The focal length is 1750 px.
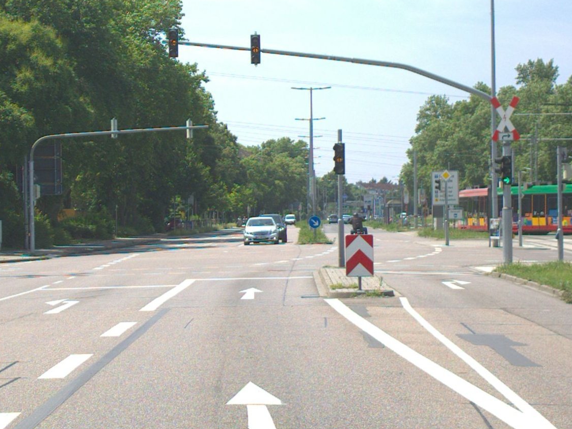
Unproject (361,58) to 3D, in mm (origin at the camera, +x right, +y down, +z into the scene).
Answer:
(2120, -4324, 48908)

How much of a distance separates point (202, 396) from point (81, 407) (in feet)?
4.01

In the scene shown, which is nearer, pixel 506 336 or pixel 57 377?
pixel 57 377

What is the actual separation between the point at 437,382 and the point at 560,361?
315 cm

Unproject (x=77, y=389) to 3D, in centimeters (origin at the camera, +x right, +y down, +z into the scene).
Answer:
(-187, 156, 1563)

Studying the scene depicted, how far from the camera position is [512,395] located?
15.4 metres

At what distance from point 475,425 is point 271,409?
67.2 inches

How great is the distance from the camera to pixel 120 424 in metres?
12.9

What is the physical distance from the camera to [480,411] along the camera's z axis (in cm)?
1400

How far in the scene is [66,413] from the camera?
44.6 feet

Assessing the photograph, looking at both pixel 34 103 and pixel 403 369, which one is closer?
pixel 403 369

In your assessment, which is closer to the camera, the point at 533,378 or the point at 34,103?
the point at 533,378

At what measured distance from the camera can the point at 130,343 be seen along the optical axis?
21388mm

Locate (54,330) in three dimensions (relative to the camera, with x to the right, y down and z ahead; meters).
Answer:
(-3.23, 1.60, 24.25)

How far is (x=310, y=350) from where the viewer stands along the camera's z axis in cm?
1996

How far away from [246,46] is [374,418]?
36.1 m

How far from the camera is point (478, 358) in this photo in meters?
19.1

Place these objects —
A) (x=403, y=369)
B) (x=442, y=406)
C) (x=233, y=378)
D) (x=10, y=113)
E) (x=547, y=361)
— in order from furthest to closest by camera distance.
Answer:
(x=10, y=113) → (x=547, y=361) → (x=403, y=369) → (x=233, y=378) → (x=442, y=406)

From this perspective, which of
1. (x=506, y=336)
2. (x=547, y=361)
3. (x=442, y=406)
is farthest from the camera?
(x=506, y=336)

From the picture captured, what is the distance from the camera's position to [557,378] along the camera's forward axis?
1703 cm

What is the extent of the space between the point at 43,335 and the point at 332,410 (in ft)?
32.6

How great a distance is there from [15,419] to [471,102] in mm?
36464

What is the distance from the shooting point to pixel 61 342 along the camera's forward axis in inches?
853
